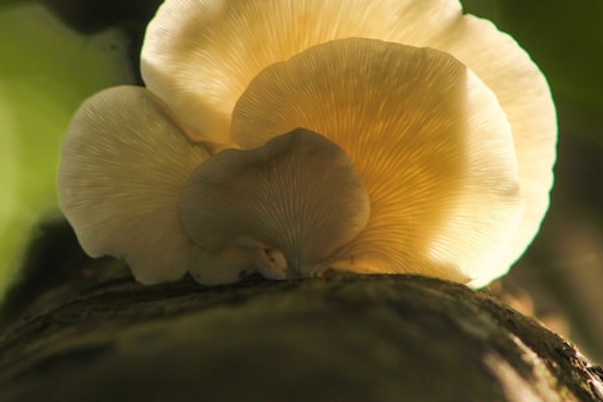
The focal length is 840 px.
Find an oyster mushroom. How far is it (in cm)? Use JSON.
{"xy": [316, 126], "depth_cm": 16.9}
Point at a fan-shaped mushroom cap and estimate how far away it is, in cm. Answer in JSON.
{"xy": [326, 10], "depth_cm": 17.4}
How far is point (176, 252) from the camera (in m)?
0.180
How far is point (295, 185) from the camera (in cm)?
16.6
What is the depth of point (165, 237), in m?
0.181
